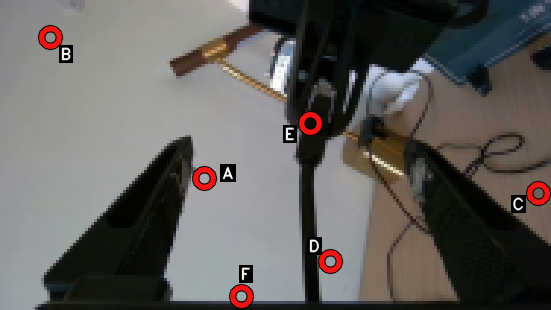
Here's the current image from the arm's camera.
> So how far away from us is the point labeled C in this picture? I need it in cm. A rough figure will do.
35 centimeters
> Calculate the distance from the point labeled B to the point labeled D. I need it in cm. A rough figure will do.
65 centimeters
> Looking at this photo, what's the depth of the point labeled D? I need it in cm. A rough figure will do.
53 centimeters
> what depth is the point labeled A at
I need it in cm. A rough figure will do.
50 centimeters
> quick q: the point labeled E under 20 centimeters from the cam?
yes
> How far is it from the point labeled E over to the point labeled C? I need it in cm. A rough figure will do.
39 centimeters
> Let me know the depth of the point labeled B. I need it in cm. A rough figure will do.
50 centimeters
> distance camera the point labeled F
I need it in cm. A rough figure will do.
44 centimeters
